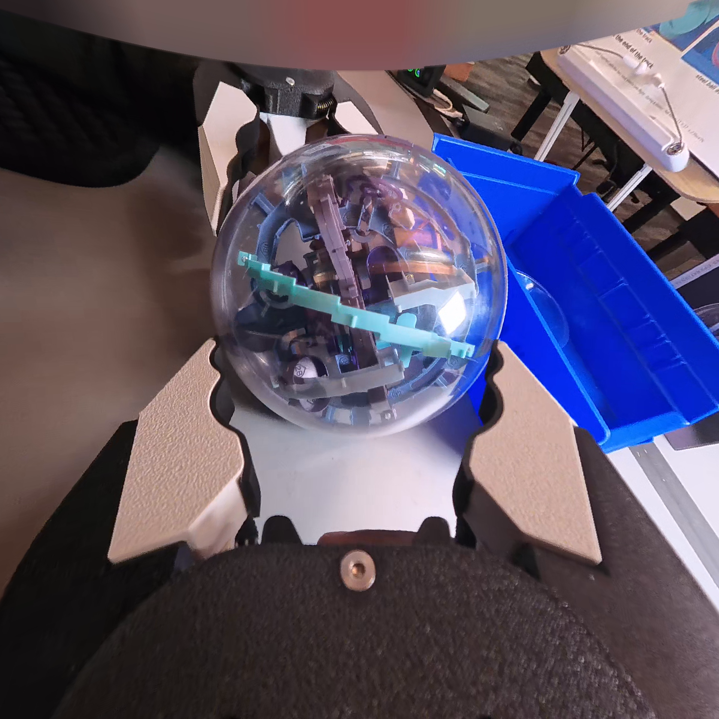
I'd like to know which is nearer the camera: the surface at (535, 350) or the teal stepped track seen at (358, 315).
teal stepped track seen at (358, 315)
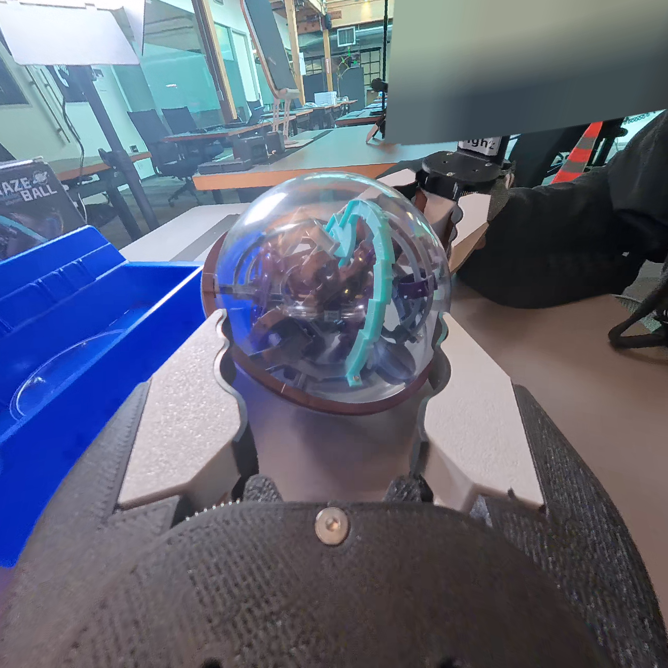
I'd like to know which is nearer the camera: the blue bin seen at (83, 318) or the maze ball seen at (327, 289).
maze ball
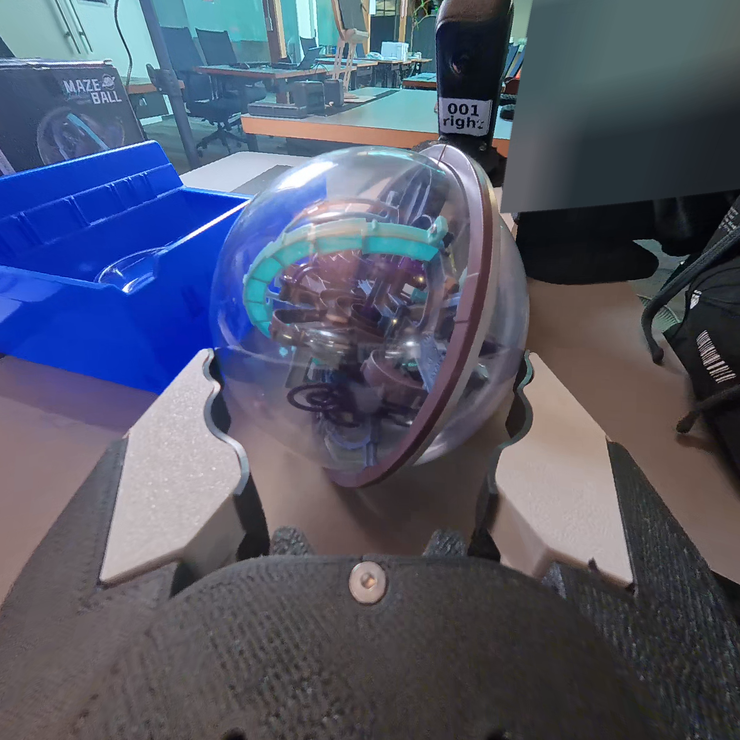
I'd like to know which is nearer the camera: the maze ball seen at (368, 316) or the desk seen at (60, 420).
maze ball
